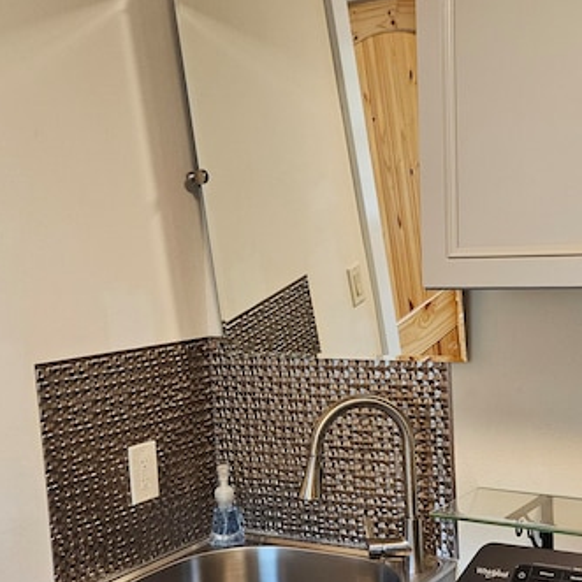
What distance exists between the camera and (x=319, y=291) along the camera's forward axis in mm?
2107

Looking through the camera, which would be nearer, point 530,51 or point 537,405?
point 530,51

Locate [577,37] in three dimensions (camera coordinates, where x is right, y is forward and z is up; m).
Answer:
(0.42, 1.50, 0.37)

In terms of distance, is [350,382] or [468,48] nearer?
[468,48]

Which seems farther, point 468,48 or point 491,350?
point 491,350

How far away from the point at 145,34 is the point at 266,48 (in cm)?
26

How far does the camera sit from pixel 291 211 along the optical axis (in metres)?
2.13

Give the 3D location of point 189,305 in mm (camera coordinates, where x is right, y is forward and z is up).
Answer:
(-223, 2233, -33)

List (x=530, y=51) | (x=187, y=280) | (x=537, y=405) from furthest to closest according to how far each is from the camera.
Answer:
(x=187, y=280) → (x=537, y=405) → (x=530, y=51)

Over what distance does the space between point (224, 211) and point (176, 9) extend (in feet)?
1.39

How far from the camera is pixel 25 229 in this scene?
6.17ft

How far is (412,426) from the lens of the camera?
202 cm

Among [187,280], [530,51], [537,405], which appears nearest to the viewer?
[530,51]

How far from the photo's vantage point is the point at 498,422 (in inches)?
75.7

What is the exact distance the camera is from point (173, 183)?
7.23ft

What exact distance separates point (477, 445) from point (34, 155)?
100 cm

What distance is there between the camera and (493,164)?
62.3 inches

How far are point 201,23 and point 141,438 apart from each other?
0.87m

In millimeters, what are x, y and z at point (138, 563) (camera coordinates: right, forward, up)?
(-321, 2082, -571)

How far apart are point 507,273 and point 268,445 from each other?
845mm

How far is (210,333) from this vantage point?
2.29 metres

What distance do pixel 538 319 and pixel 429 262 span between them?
13.3 inches

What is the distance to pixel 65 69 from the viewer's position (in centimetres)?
197
